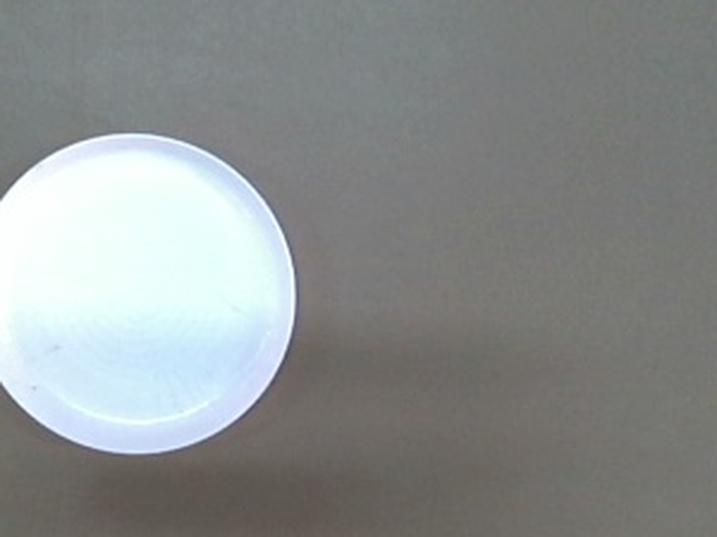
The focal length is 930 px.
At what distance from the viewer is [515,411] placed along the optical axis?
57.4 centimetres

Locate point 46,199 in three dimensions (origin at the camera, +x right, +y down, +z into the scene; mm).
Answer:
(-178, -40, 513)

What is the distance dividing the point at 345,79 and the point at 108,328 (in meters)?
0.197

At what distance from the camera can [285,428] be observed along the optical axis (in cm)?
55.6

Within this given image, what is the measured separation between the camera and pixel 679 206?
576mm

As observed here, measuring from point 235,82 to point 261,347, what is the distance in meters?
0.152

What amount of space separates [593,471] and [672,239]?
14.6 centimetres

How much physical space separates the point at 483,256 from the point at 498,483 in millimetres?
140

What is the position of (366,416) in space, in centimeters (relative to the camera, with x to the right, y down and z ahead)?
(0.4, 9.0, 56.2)

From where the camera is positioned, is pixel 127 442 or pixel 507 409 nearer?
pixel 127 442

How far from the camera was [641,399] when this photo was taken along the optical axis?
0.585m

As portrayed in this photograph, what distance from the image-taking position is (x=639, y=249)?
57.5cm

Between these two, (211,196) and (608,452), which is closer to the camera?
(211,196)

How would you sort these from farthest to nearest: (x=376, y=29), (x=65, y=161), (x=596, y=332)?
(x=596, y=332) > (x=376, y=29) > (x=65, y=161)

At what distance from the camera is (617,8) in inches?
21.98

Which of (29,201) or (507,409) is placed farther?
(507,409)

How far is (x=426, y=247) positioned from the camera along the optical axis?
55.6cm

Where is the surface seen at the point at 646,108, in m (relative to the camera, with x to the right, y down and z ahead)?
(0.161, -0.089, 0.567)

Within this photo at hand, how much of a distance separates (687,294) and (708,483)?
0.392 feet

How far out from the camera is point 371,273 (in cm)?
55.3

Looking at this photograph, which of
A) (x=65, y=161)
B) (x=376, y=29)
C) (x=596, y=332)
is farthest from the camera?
(x=596, y=332)

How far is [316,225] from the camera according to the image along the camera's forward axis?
0.546 metres

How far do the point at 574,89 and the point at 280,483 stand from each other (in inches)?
11.26
